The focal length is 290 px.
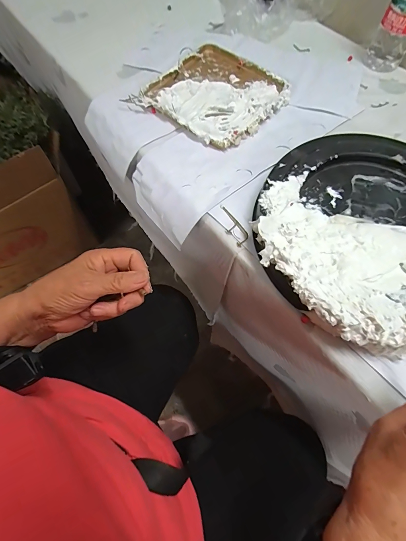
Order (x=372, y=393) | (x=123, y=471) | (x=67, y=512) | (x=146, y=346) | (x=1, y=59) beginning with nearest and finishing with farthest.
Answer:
(x=67, y=512) → (x=123, y=471) → (x=372, y=393) → (x=146, y=346) → (x=1, y=59)

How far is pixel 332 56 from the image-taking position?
0.561 meters

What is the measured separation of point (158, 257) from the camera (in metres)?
1.183

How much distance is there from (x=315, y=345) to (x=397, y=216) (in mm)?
196

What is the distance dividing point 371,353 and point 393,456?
126 mm

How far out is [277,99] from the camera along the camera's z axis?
47.3 cm

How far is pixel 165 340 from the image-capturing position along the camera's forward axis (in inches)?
21.00

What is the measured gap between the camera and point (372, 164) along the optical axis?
403mm

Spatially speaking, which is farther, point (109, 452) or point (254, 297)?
point (254, 297)

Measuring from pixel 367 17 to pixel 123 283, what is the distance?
71.0 cm

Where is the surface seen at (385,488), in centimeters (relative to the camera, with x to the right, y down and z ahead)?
(12.4, 14.8, 19.9)

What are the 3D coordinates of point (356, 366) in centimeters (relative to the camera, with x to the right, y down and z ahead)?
(16.5, 10.3, 31.5)

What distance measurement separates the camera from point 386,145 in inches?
15.66

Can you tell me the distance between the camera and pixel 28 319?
282 millimetres

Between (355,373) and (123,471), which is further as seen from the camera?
(355,373)

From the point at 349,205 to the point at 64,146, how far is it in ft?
3.070

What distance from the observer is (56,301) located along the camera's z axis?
275 mm

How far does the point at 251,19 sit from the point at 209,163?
393 millimetres

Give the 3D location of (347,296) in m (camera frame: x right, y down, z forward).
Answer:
(0.150, 0.027, 0.302)

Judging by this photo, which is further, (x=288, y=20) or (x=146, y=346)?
(x=288, y=20)

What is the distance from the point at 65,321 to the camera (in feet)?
0.977

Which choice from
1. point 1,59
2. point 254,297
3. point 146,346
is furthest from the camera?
point 1,59

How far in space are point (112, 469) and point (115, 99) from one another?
0.509 metres
